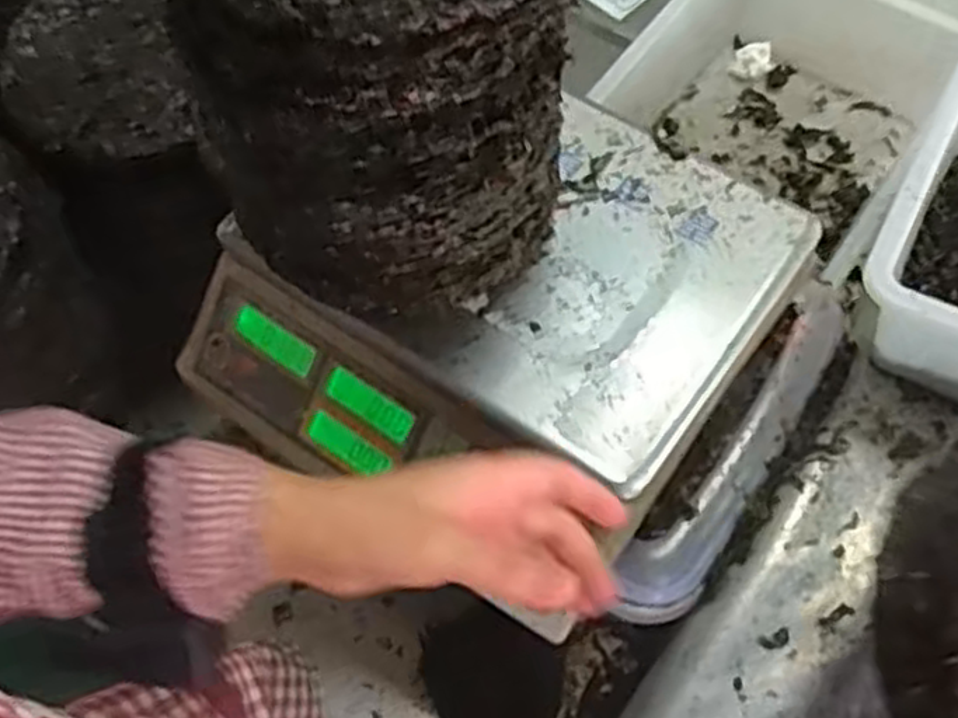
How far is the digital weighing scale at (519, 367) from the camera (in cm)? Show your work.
Edges: (225, 220), (690, 450)
Real span ~ 34.6 cm
Span in pixels = sqrt((690 - 225)**2 + (450 - 220)**2) = 519 px
Focal length ~ 960 px
Depth = focal length * real span / span in pixels = 960 * 34.6 / 519 = 64.0 cm
